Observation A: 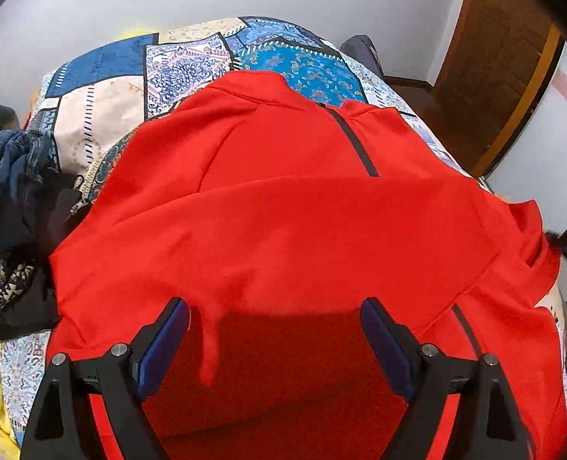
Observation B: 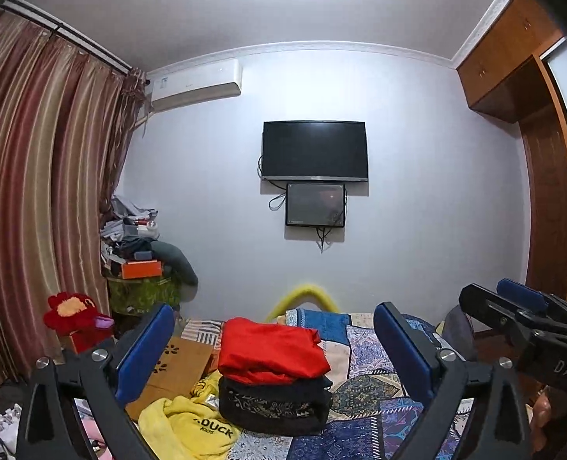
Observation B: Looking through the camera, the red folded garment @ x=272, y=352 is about 45 cm away.
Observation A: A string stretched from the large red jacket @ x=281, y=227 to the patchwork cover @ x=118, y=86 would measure 39 cm.
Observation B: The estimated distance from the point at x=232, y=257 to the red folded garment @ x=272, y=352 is 126 cm.
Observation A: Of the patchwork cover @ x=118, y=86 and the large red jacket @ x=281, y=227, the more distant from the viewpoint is the patchwork cover.
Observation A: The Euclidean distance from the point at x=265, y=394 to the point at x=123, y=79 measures 47 cm.
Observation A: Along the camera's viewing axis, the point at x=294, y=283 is 14 cm out.
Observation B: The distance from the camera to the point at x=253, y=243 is 165 cm.
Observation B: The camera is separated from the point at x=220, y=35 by 136 cm.
